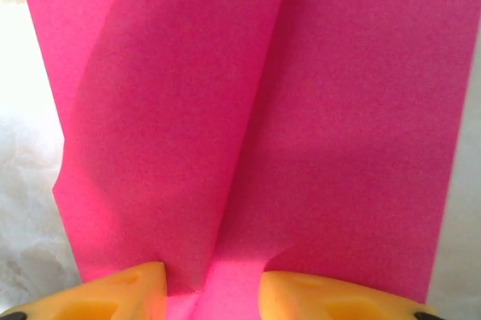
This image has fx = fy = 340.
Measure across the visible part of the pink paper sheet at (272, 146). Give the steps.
Real span ≈ 8.8 cm
Edge pixels: (65, 146), (454, 146)
Span in pixels = 454 - 65 = 389 px
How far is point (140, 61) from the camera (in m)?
0.073
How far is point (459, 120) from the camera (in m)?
0.053
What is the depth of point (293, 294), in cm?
7.1
